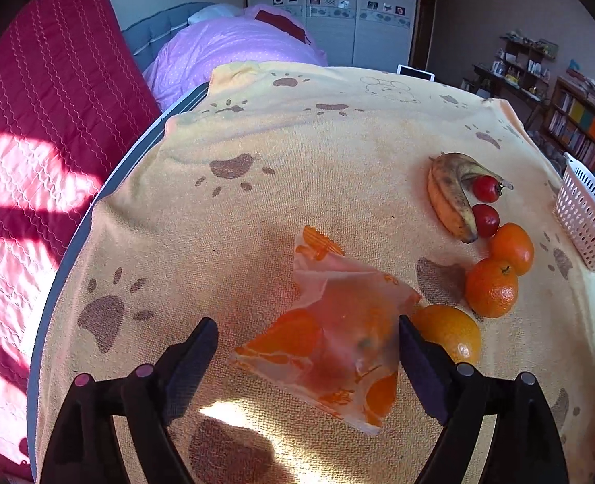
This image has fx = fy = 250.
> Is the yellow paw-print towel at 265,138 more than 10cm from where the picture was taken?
Yep.
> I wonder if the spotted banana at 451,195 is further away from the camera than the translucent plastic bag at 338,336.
Yep.
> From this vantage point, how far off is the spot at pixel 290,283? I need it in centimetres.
15cm.
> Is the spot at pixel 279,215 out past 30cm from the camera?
Nope.
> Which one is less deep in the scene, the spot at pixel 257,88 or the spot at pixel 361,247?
The spot at pixel 361,247.
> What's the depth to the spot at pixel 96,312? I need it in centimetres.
13cm.
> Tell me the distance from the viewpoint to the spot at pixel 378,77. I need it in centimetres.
39cm.
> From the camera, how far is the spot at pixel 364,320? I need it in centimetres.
10cm.
